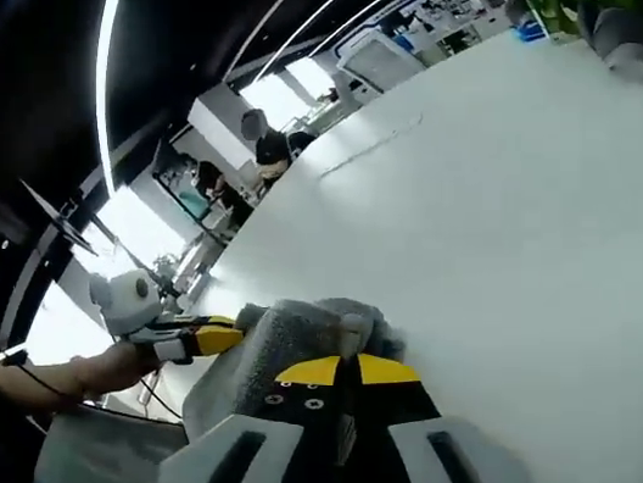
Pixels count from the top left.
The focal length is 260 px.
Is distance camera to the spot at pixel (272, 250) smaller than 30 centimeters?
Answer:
No
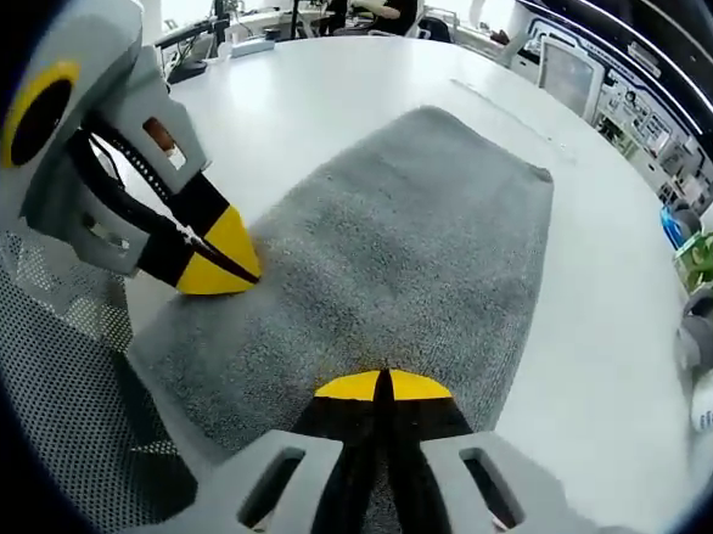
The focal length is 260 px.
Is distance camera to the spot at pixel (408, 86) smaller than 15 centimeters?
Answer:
No
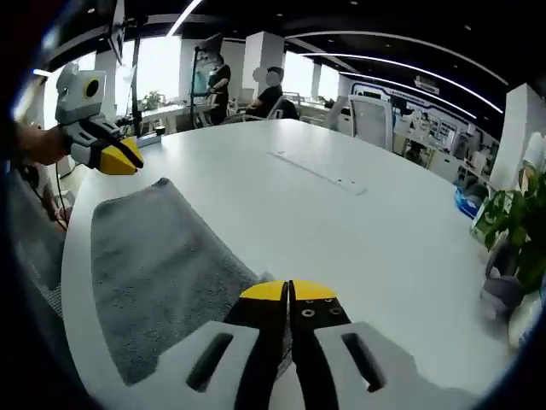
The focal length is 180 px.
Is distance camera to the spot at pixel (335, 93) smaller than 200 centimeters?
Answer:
No
